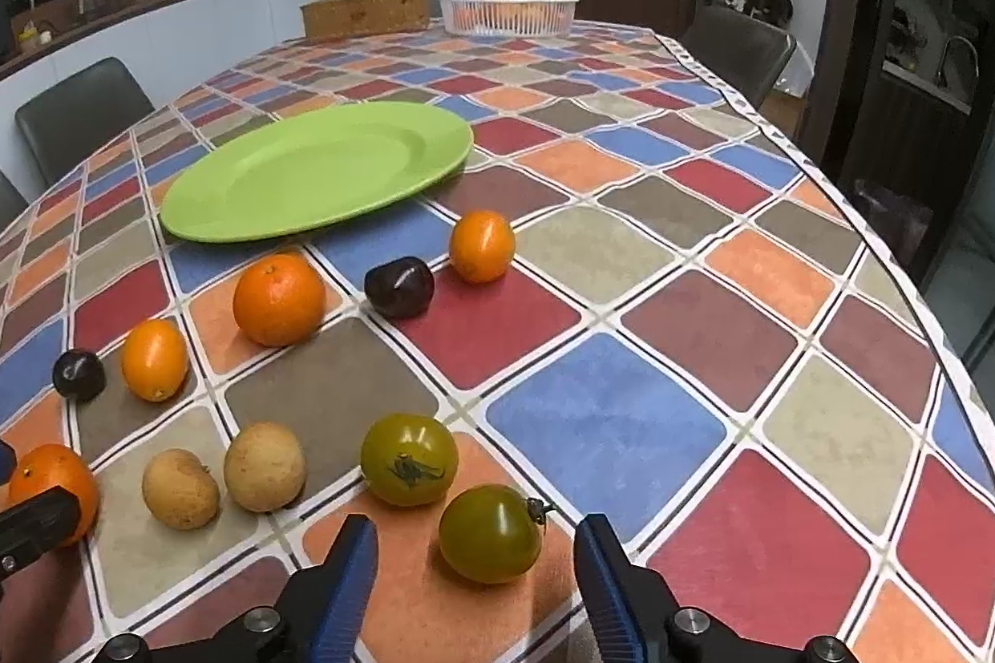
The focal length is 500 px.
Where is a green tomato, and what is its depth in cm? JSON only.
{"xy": [489, 534], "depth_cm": 12.6}
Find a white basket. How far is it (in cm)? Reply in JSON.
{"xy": [509, 13], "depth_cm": 67.5}
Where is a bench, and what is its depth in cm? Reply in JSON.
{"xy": [629, 402], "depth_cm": 17.9}
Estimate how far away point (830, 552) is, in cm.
13.3
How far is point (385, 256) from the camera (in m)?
0.24
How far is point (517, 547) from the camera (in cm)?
12.5
